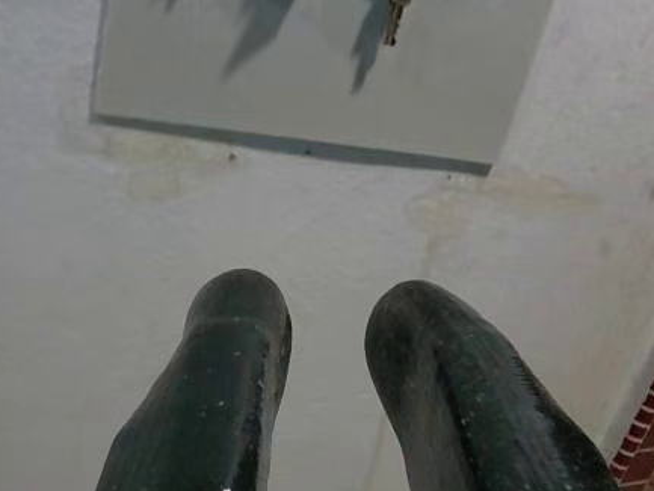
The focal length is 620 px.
Query: What's the camera depth reading for the surface at <589, 225> in centimeters? Answer in JSON.
Result: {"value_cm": 54.7}
Query: Tell me how far into the scene the surface at <499, 242> sits, measured from the camera. Answer in centimeters. Answer in JSON.
Result: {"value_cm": 51.8}
Query: From this vantage point, how far off is the surface at <260, 174> in centimeters? Answer in JSON.
Result: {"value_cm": 41.8}
